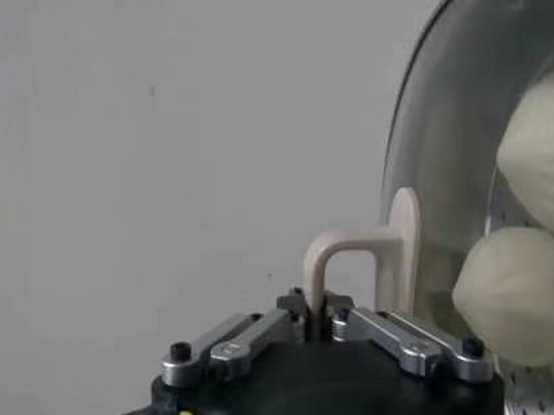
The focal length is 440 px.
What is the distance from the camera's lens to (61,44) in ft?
1.701

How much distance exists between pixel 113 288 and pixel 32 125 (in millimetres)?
219

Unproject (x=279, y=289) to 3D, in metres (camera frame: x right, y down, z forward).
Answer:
(0.004, 0.102, 0.550)

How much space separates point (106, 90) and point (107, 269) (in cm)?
21.8

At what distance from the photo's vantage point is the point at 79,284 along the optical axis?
1.815 ft

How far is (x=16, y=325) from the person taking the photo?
0.559 meters

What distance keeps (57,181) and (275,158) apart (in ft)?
0.872

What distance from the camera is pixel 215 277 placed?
0.550 metres

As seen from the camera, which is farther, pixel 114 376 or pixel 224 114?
pixel 114 376

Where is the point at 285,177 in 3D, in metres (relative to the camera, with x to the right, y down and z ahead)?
(0.010, -0.037, 0.534)

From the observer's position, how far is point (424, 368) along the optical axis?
0.153 meters

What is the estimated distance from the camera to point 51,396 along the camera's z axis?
57.1 centimetres

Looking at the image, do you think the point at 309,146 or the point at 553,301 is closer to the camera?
the point at 553,301

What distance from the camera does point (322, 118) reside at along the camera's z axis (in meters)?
0.525

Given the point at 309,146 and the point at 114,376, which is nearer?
the point at 309,146

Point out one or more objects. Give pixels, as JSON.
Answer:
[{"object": "glass", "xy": [460, 121]}]

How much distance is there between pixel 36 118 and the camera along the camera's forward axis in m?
0.529

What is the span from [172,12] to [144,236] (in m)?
0.269
